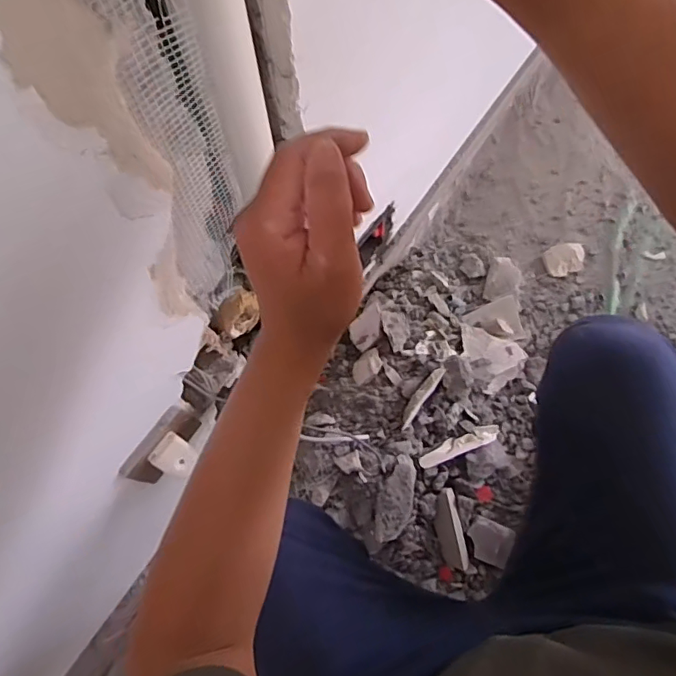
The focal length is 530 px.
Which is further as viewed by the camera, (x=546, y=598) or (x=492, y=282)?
(x=492, y=282)

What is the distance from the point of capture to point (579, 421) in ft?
1.62

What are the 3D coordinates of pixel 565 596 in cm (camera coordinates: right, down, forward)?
(20.8, 23.7, 48.6)

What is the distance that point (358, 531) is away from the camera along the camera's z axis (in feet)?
2.68

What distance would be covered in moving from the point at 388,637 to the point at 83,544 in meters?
0.35

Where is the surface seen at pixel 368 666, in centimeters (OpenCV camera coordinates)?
(2.6, 28.2, 45.5)

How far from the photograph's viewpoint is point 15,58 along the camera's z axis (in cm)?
22.0

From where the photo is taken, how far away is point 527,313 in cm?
97.8

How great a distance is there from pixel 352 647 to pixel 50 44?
479 millimetres

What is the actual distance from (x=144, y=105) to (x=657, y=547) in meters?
0.53

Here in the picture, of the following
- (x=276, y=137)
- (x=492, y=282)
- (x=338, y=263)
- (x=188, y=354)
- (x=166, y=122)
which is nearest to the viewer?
(x=338, y=263)

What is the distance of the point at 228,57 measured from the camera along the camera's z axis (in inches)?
14.13

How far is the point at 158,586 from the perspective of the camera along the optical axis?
13.43 inches

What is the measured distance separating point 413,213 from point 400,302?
0.17 meters

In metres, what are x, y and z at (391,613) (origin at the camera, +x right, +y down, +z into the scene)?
(0.049, 0.255, 0.491)

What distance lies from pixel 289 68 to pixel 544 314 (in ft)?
2.39

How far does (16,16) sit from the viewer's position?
0.21 meters

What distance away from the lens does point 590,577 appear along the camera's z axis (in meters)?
0.48

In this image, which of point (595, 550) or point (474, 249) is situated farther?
point (474, 249)

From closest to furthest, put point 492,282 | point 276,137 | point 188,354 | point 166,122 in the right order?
point 166,122 < point 276,137 < point 188,354 < point 492,282

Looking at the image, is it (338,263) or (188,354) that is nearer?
(338,263)

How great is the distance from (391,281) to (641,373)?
1.750 ft

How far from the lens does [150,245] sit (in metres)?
0.37
